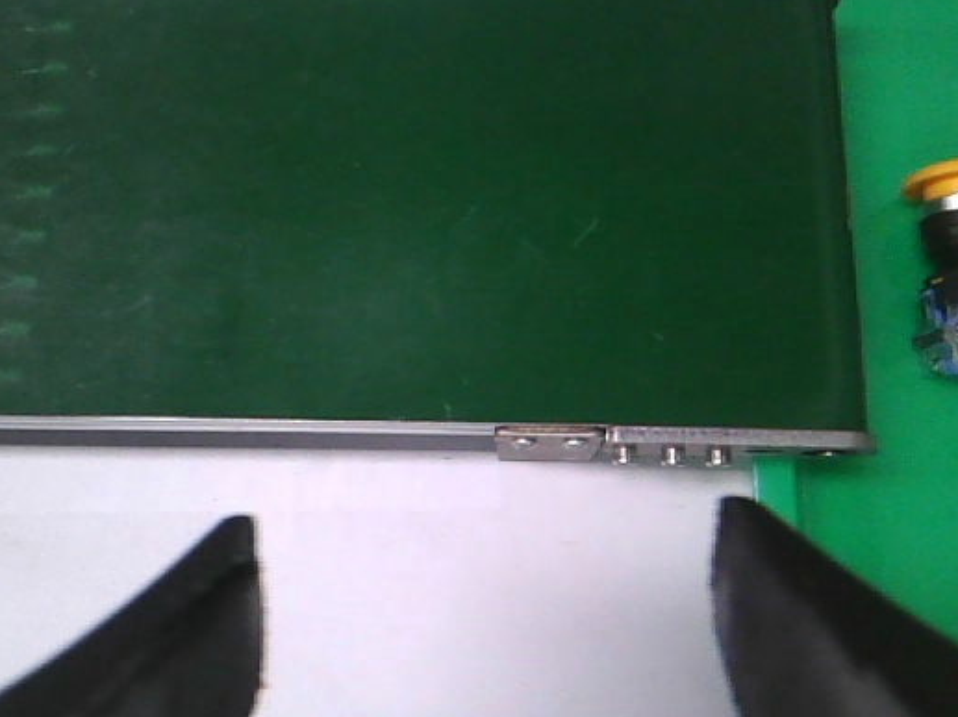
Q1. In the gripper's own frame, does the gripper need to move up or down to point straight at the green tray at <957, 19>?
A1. up

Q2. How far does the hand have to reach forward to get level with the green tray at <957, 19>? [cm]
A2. 29.8 centimetres

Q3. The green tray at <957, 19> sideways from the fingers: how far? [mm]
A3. 189 millimetres right

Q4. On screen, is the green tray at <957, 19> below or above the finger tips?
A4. above

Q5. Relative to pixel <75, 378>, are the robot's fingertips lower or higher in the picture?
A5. lower

